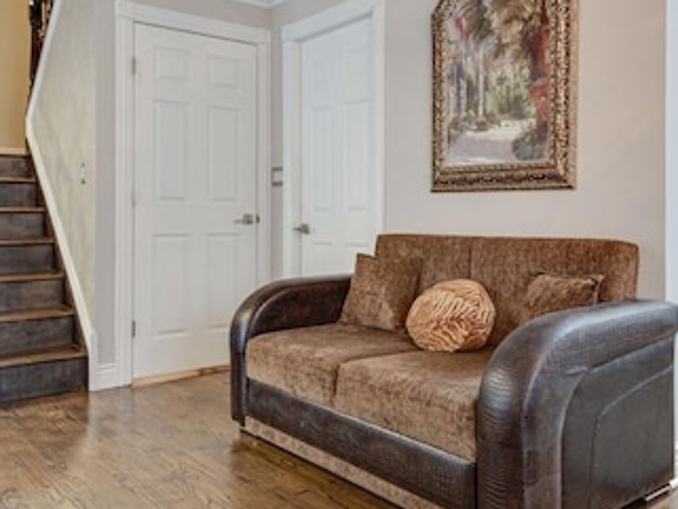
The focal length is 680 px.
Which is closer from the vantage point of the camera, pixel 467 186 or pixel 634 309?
pixel 634 309

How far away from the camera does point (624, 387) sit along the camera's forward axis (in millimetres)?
2007

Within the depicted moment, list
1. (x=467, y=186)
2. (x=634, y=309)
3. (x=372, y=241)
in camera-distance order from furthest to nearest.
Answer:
1. (x=372, y=241)
2. (x=467, y=186)
3. (x=634, y=309)

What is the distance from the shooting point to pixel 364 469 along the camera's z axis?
2.31 metres

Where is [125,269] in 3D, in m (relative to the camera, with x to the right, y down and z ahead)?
(-1.18, 0.08, 4.07)

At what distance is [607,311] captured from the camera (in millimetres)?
1997

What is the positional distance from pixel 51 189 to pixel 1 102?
161cm

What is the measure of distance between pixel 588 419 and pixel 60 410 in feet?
8.94

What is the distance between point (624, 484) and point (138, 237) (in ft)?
9.86

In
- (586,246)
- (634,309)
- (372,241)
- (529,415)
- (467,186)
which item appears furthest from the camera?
(372,241)

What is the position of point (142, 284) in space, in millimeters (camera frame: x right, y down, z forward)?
(-1110, 163, 4134)

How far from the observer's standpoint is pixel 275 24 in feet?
14.8

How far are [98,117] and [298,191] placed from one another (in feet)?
3.99

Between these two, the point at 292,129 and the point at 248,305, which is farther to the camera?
the point at 292,129

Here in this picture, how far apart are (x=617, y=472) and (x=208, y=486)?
1425 mm

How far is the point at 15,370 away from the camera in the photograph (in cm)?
384

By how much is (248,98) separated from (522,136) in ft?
7.31

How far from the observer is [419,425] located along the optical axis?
81.2 inches

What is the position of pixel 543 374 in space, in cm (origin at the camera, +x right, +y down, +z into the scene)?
(55, 32, 176)

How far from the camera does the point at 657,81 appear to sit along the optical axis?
7.32ft

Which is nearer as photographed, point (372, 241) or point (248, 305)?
point (248, 305)

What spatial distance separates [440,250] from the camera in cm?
303

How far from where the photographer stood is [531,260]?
2.58m
